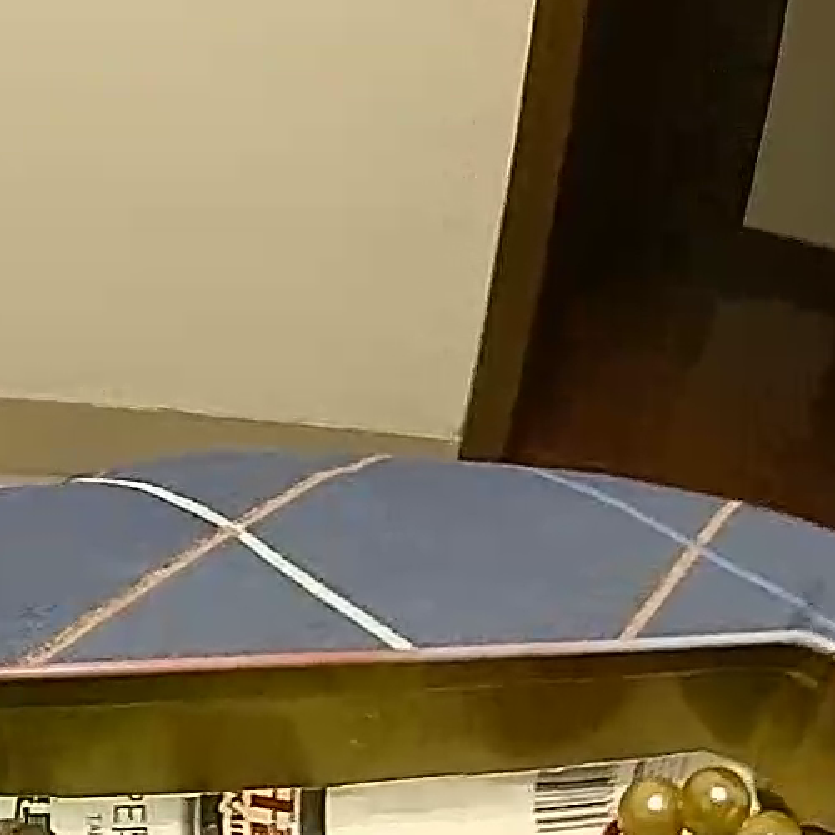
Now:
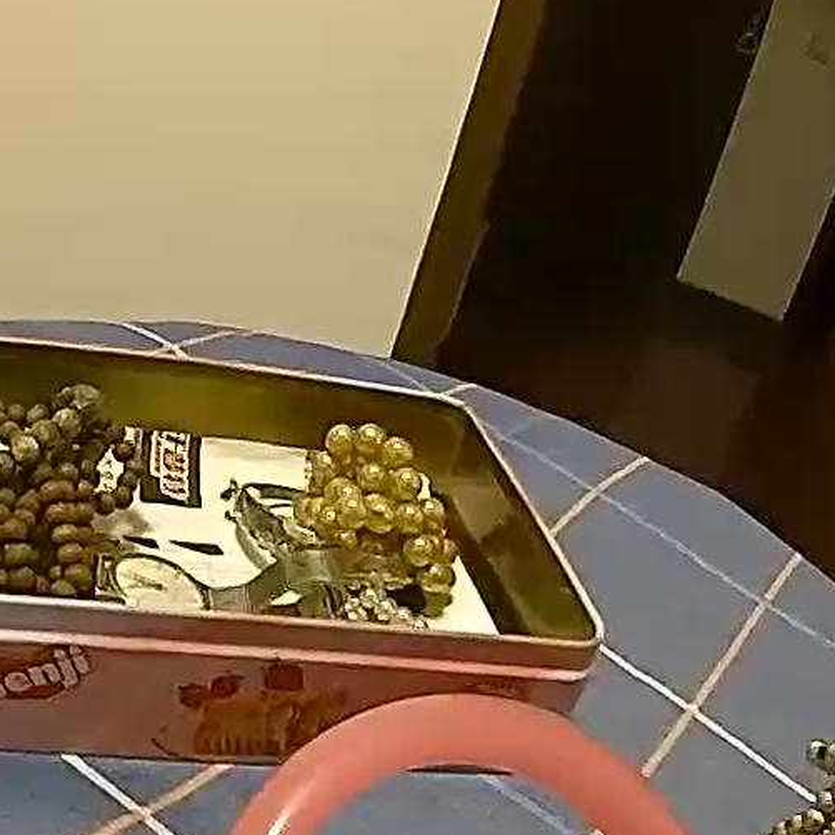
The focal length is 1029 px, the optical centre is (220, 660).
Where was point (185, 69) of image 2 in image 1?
[188, 62]
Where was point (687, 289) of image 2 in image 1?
[754, 236]
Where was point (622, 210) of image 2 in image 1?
[673, 162]
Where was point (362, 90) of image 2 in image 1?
[398, 61]
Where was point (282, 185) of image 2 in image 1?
[321, 183]
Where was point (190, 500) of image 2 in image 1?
out of view
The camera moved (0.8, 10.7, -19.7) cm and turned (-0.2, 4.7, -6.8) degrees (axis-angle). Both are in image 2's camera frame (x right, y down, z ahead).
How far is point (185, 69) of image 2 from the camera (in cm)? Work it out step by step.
Match in image 1: (188, 62)
Lens distortion: too large to triangulate
Estimated depth ≈ 124.3 cm
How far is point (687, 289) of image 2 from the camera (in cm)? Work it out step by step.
Match in image 1: (754, 236)
Lens distortion: too large to triangulate
Estimated depth ≈ 291.1 cm
